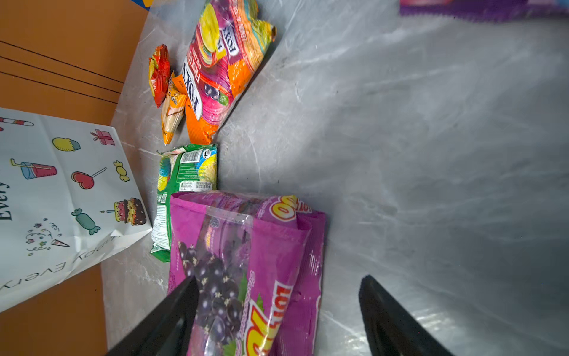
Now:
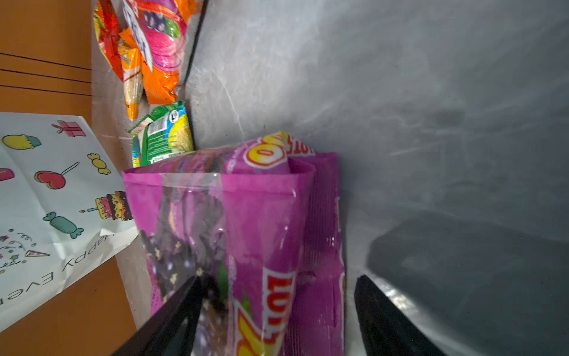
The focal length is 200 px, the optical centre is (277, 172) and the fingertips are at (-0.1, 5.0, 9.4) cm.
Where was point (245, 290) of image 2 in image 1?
[260, 293]
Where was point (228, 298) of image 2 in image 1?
[245, 298]
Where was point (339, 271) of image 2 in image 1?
[317, 294]
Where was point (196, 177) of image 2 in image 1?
[232, 214]
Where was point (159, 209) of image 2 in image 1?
[201, 230]
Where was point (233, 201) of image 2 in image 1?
[259, 236]
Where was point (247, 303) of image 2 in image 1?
[260, 302]
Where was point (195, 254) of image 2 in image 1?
[223, 266]
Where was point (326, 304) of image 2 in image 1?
[305, 316]
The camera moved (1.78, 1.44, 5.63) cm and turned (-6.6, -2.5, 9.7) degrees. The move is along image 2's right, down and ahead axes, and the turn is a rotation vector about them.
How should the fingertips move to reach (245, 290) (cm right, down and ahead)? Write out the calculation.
In image 1: (260, 293)
Lens distortion: small
Corrected for the turn = (260, 293) rotated by (6.6, 2.5, -9.7) degrees = (287, 264)
Shift in x = 287 − 245 = 42 px
Pixels from centre = 287 − 277 = 10 px
Depth = (focal length × move right − pixels from centre × move ahead) ÷ shift = (200 × 1.78 − 10 × 5.63) ÷ 42 = (356 − 56.3) ÷ 42 = 299.7 ÷ 42 = 7.1 cm
Right of the camera ≈ -1.1 cm
Down from the camera ≈ 3.9 cm
Offset = (right, down, depth) − fingertips = (-1.1, 3.9, 7.1) − (-0.1, 5.0, 9.4) = (-1.0, -1.1, -2.3) cm
Would the fingertips close on that exact spot? no
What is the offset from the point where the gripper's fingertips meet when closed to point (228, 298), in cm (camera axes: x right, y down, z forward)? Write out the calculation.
In image 1: (245, 298)
Lens distortion: small
Corrected for the turn = (245, 298) rotated by (6.6, 2.5, -9.7) degrees = (274, 270)
Shift in x = 274 − 228 = 46 px
Pixels from centre = 274 − 277 = -3 px
Depth = (focal length × move right − pixels from centre × move ahead) ÷ shift = (200 × 1.78 − (-3) × 5.63) ÷ 46 = (356 − (-16.89)) ÷ 46 = 372.89 ÷ 46 = 8.1 cm
Right of the camera ≈ -2.0 cm
Down from the camera ≈ 4.8 cm
Offset = (right, down, depth) − fingertips = (-2.0, 4.8, 8.1) − (-0.1, 5.0, 9.4) = (-1.9, -0.2, -1.3) cm
Would the fingertips close on that exact spot? yes
